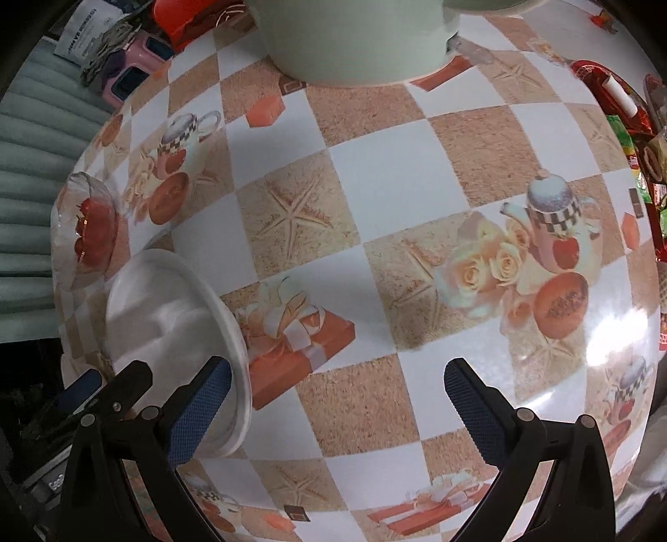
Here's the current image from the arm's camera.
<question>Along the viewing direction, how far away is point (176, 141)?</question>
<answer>About 166 mm.</answer>
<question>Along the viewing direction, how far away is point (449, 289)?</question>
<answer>About 127 mm.</answer>
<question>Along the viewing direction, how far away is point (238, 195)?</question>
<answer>About 151 mm.</answer>
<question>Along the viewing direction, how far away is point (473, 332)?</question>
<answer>About 125 mm.</answer>
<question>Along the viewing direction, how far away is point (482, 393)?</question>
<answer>About 74 mm.</answer>
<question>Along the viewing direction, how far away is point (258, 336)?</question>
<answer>About 149 mm.</answer>
